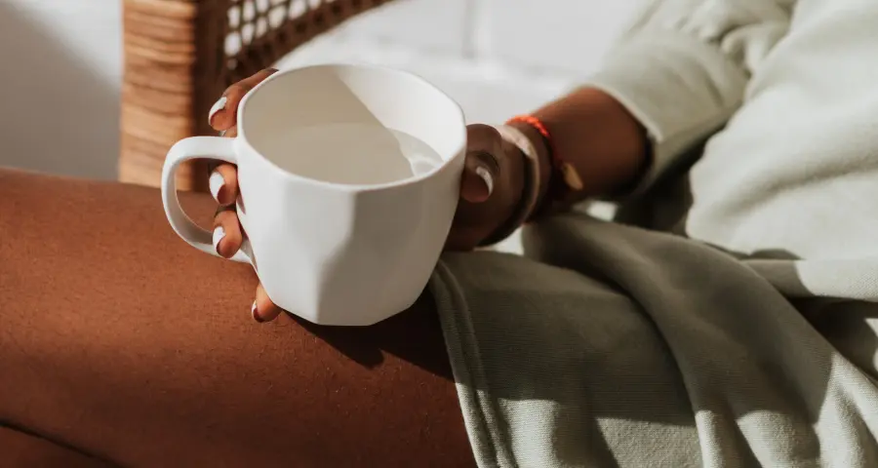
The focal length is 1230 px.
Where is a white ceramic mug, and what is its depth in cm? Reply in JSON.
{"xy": [326, 214], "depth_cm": 45.6}
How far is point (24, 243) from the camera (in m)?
0.562
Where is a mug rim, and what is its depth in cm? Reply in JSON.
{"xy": [356, 185], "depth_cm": 44.9}
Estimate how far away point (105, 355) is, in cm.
53.9
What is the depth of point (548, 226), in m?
0.670
